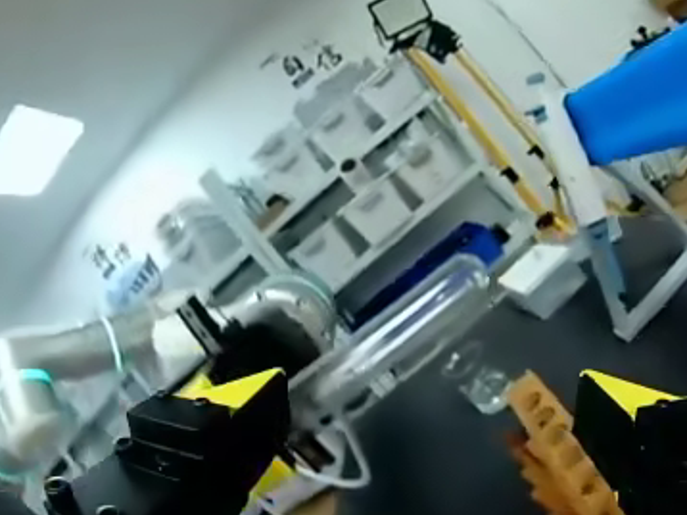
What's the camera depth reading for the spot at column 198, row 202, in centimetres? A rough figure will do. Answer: Roughly 218 centimeters.
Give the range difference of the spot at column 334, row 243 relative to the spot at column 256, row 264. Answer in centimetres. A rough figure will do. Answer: Roughly -47 centimeters.
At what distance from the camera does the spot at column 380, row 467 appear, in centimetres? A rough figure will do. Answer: Roughly 58 centimeters.
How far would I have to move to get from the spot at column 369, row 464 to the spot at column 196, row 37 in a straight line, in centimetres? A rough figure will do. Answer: Roughly 247 centimeters.
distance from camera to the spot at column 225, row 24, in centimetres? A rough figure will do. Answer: Roughly 222 centimeters.
